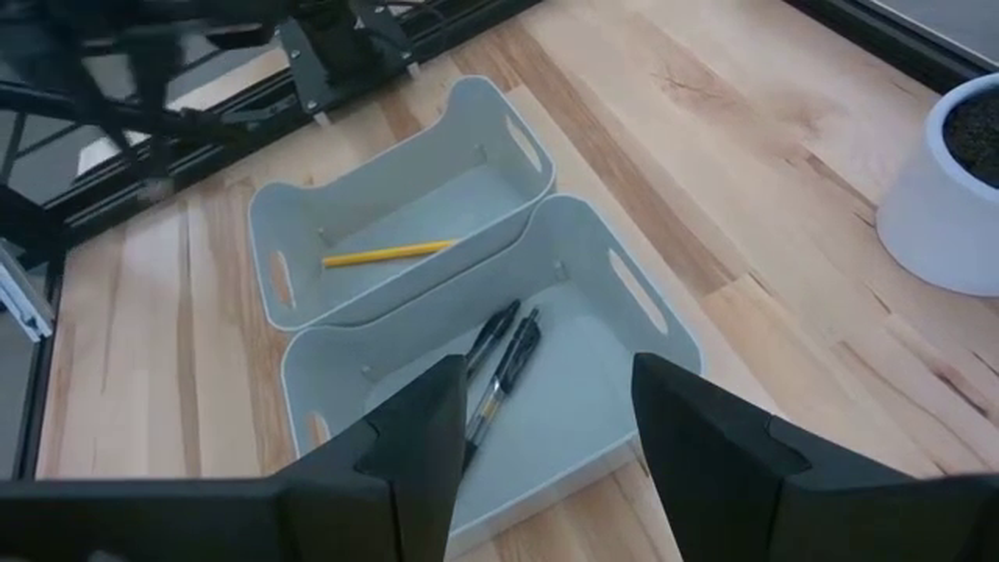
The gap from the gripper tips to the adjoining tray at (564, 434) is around 0.20 meters.
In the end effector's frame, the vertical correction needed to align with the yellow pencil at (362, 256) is 0.07 meters down.
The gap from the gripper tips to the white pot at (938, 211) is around 0.27 meters.
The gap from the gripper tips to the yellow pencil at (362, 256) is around 0.32 meters.
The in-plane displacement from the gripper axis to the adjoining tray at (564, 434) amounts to 0.03 meters right and 0.13 meters down.
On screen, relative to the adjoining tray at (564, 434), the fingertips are higher.
